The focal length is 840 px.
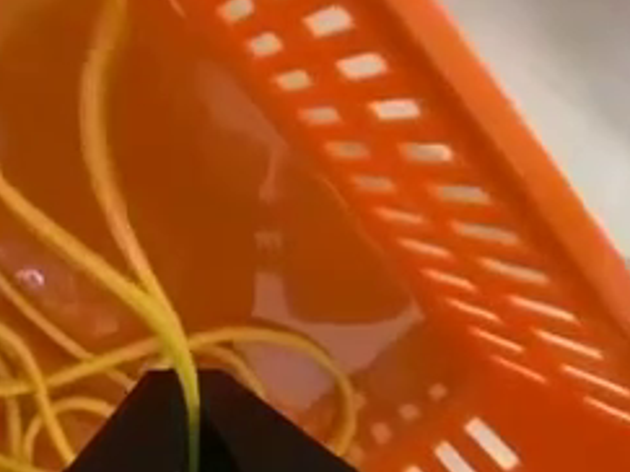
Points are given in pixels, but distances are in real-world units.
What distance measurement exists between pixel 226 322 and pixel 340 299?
21 millimetres

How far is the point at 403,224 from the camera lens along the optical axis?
144 millimetres

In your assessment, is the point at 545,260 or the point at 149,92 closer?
the point at 545,260

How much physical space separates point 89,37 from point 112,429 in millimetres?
77

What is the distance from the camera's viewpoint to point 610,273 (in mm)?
106

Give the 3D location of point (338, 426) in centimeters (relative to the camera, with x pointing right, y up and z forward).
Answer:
(0.4, -3.6, 16.1)

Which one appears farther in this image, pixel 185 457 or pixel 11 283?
pixel 11 283

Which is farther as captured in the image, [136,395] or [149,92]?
[149,92]

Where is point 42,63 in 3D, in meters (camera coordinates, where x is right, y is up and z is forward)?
(-0.045, 0.029, 0.136)

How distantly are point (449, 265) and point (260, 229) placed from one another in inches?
1.27

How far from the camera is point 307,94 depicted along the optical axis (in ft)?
0.438

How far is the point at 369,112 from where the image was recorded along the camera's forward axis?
120mm

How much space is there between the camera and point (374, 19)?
0.099 m

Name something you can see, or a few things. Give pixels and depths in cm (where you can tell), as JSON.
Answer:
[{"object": "orange basket", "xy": [543, 374], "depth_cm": 14.6}, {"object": "yellow rubber band", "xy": [73, 151]}]

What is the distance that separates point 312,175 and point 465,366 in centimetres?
4.6

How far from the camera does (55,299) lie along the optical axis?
144 millimetres

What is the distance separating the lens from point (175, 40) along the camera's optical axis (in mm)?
141

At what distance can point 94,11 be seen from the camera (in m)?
0.136
